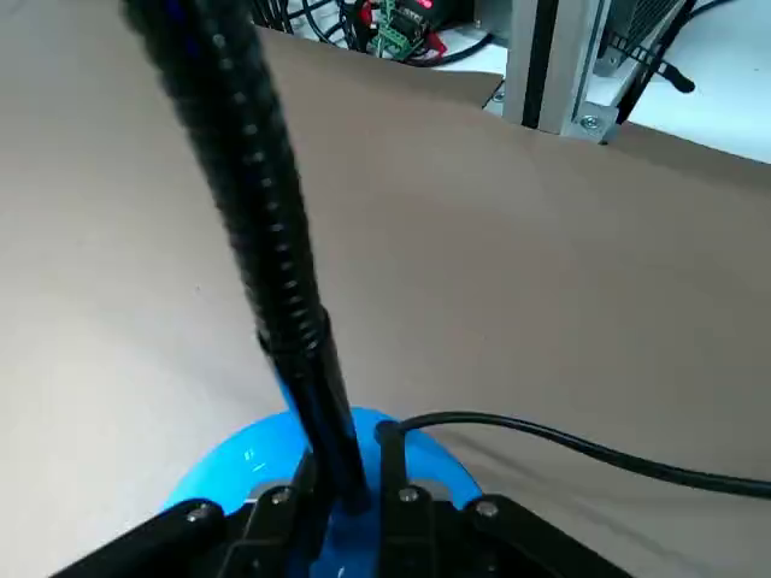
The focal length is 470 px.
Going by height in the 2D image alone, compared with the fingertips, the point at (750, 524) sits lower.
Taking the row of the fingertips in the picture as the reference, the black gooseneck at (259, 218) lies above it.
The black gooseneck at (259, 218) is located 11.6 cm from the end effector's fingertips.
